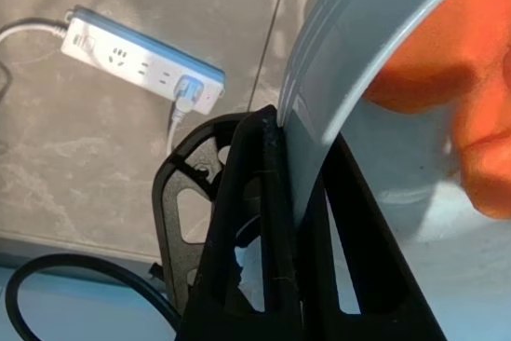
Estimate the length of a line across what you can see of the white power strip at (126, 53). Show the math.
Real size ~ 20.9 cm
Edges: (67, 28), (220, 94)
Apparent size = sqrt((220 - 67)**2 + (94 - 28)**2) = 167 px
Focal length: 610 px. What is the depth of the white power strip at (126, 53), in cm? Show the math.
Distance from the camera = focal length * real size / apparent size = 610 * 20.9 / 167 = 76.3 cm
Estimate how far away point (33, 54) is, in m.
0.792
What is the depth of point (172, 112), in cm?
83.9
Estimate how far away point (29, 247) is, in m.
1.002
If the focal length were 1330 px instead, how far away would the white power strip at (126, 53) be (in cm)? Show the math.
Distance from the camera = focal length * real size / apparent size = 1330 * 20.9 / 167 = 166.4 cm
